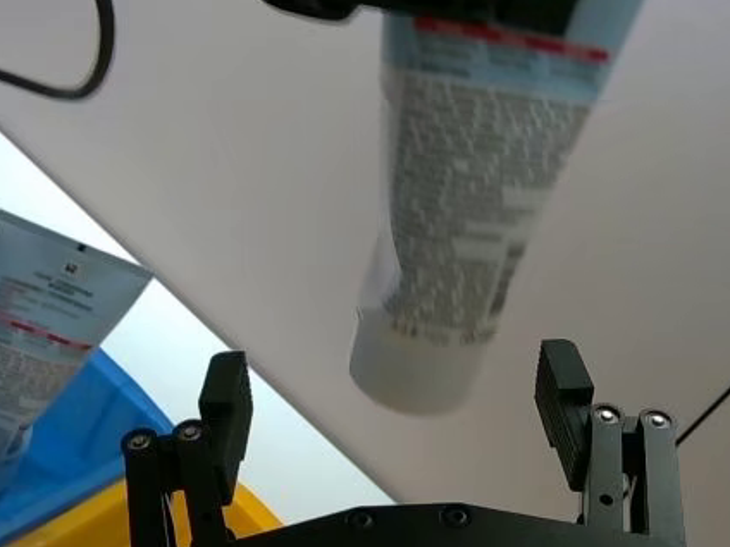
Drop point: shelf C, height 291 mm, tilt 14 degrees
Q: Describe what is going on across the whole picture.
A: A black gripper with two open fingers is at the bottom, and a blurry pale blue and white tube covered in small print is above it. On the left, another printed package is by a blue container, with something yellow below it. The background is mostly a plain grey surface with a bright white area at the left.
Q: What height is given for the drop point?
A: 291 mm
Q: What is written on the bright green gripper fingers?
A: The gripper fingers are black, not bright green, and no writing can be seen on them.
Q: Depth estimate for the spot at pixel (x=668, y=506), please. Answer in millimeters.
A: 135 millimetres
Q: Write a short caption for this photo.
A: A squeeze tube with a white cap hangs in view above the open jaws of a black gripper.
